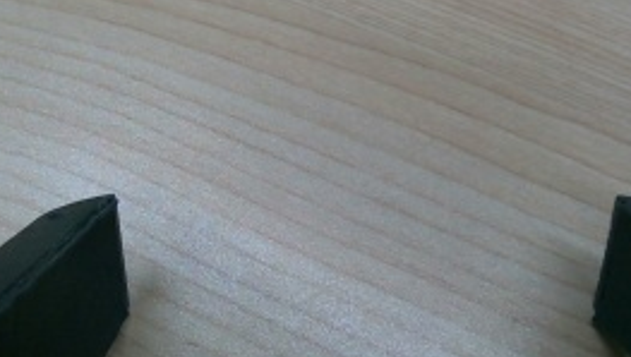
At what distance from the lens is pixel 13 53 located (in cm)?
12.8

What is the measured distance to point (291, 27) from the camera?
131 mm

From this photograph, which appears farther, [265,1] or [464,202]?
[265,1]

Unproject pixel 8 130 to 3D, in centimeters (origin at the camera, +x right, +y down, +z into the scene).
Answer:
(-6.9, -1.1, 11.7)

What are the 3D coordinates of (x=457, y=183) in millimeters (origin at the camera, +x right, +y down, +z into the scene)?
(30, 1, 111)

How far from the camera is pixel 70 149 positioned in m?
0.115

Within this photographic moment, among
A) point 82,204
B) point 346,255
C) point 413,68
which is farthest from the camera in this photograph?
point 413,68

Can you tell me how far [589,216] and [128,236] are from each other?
0.095 meters

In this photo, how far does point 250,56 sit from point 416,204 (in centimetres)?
5.4

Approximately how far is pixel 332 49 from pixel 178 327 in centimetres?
7.3

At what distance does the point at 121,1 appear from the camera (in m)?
0.136

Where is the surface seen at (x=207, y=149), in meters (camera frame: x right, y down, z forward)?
(-0.024, -0.006, 0.115)

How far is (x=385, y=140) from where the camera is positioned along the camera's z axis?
116 millimetres

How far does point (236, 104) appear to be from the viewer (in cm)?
12.1

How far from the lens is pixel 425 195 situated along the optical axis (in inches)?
4.32

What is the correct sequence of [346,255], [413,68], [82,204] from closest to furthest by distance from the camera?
[82,204]
[346,255]
[413,68]

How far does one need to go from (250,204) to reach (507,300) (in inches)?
2.13

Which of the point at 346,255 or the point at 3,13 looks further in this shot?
the point at 3,13

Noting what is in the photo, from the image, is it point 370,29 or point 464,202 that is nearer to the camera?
point 464,202

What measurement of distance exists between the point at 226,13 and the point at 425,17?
0.051 m

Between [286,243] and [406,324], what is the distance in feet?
0.092

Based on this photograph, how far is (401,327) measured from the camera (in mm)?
97

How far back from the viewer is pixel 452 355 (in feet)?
0.311
